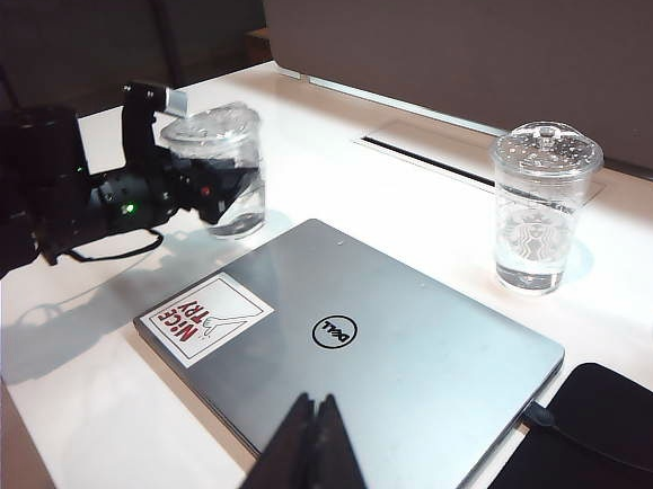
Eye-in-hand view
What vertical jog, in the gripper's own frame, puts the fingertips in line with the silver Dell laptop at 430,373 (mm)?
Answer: You'd move 239 millimetres down.
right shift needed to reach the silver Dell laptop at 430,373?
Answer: Yes.
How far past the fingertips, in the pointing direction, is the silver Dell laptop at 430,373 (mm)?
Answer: Around 223 millimetres to go.
